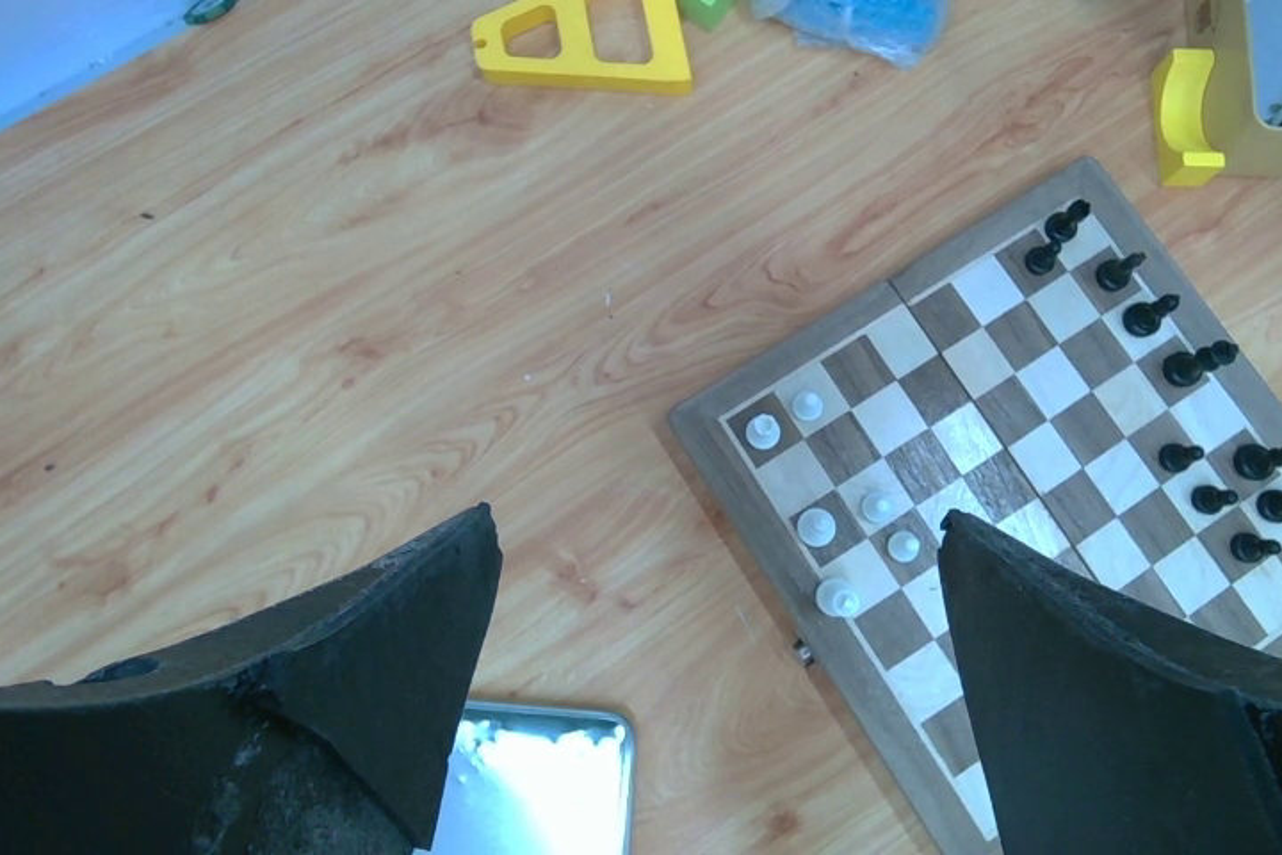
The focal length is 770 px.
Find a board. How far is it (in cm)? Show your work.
Pixel: (1003, 408)
Edge pixels: (810, 647), (1255, 370)
Span in pixels = sqrt((1255 - 810)^2 + (647 - 370)^2) = 524 px
Actual span: about 28.6 cm
Depth = focal length * actual span / span in pixels = 770 * 28.6 / 524 = 42.0 cm
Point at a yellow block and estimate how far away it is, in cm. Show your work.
Pixel: (1192, 161)
Edge pixels: (1179, 48), (1194, 186)
Span in pixels = sqrt((1194 - 1179)^2 + (186 - 48)^2) = 139 px
Actual span: about 8.2 cm
Depth = focal length * actual span / span in pixels = 770 * 8.2 / 139 = 45.4 cm
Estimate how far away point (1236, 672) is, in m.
0.076
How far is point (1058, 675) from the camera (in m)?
0.097
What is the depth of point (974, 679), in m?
0.128
